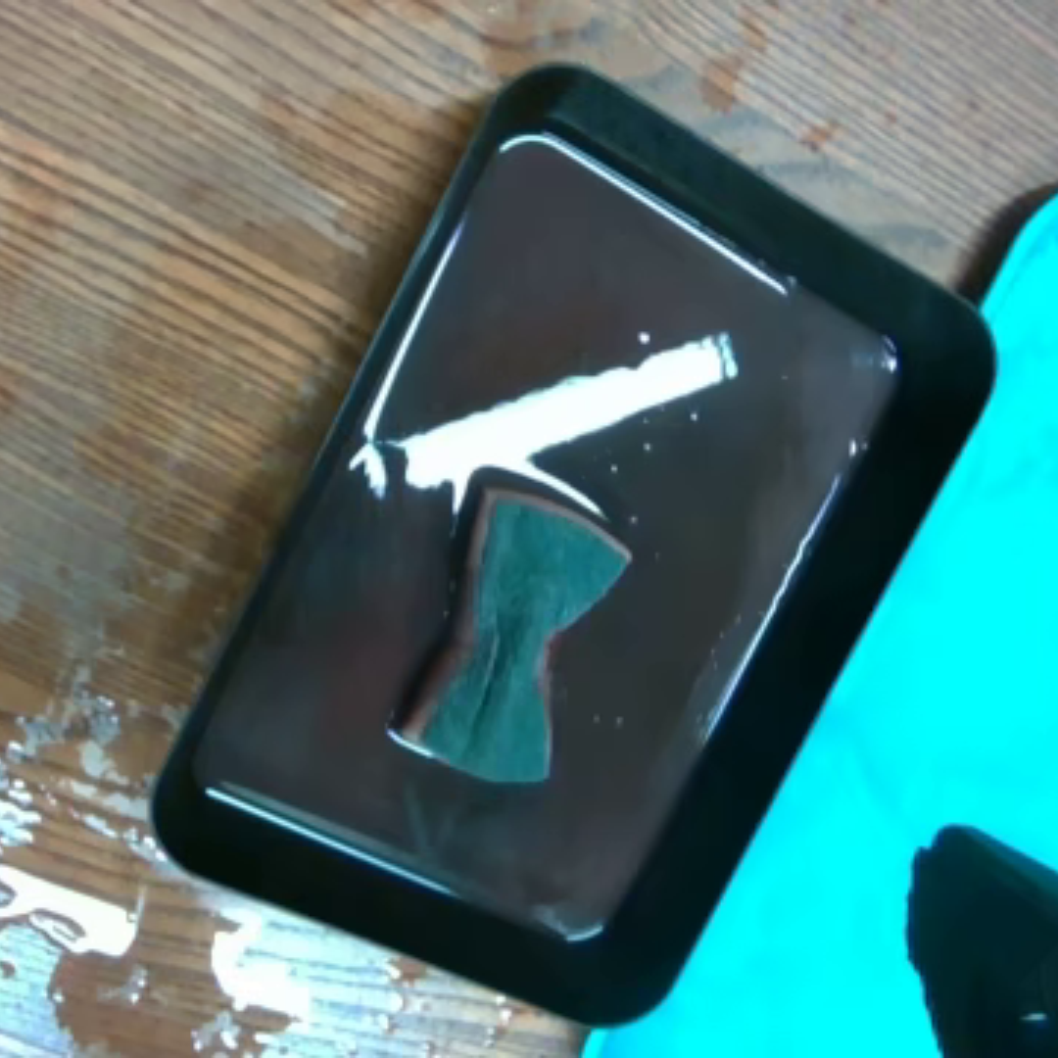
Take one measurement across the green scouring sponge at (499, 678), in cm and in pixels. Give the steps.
Actual size ≈ 9.6 cm
Edges: (463, 772), (565, 509)
Size in the image = √((565 − 463)² + (772 − 509)²) = 282 px
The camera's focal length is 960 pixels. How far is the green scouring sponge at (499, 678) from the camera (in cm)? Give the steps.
Distance = focal length × actual size ÷ size in the image = 960 × 9.6 ÷ 282 = 32.7 cm
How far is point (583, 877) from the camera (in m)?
0.354
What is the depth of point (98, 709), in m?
0.322
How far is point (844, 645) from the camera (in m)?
0.320
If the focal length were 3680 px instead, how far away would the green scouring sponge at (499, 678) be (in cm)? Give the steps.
Distance = focal length × actual size ÷ size in the image = 3680 × 9.6 ÷ 282 = 125.3 cm
